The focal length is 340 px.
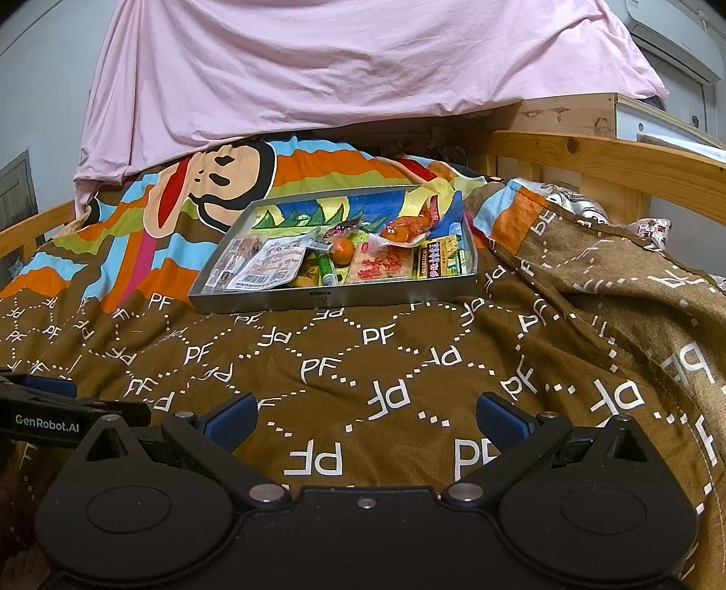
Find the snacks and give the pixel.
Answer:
[345, 263]

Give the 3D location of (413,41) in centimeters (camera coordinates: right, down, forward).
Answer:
(9.2, -54.2, 51.2)

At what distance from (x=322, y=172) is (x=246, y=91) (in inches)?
13.37

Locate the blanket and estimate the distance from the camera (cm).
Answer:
(409,363), 25.5 cm

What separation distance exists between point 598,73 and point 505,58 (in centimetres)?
19.9

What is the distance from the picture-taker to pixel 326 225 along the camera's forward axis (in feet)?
1.724

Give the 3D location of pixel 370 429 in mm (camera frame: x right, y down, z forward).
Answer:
(2, 70, 197)

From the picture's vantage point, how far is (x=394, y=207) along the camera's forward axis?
528mm

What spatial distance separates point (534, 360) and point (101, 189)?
1.046 m

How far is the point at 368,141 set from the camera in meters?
0.728

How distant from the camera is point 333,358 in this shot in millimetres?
278

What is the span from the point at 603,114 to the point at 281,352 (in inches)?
19.78

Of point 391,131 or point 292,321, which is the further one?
point 391,131

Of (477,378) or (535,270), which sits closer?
(477,378)

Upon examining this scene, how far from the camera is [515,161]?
21.84 inches

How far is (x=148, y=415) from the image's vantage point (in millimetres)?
179

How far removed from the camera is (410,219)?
41.7cm

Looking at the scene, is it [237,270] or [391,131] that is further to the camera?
[391,131]

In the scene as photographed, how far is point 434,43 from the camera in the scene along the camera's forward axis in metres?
0.509
